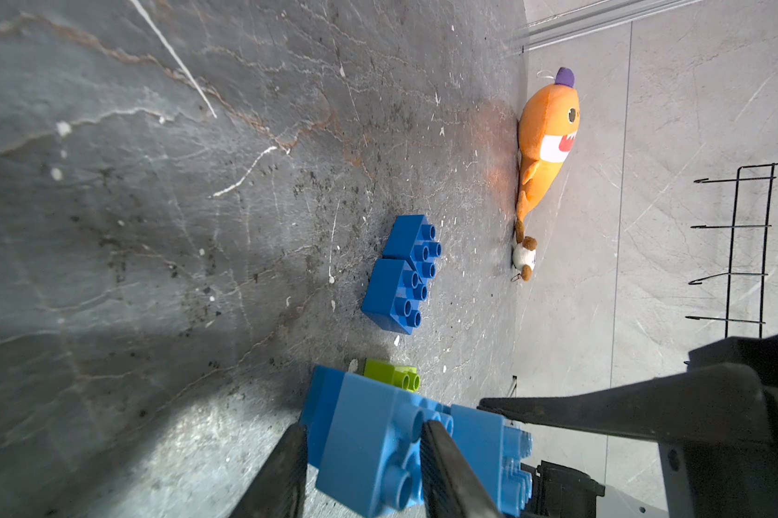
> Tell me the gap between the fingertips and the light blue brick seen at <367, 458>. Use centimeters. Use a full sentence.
The gap between the jaw tips and the light blue brick seen at <367, 458> is about 0.7 centimeters.
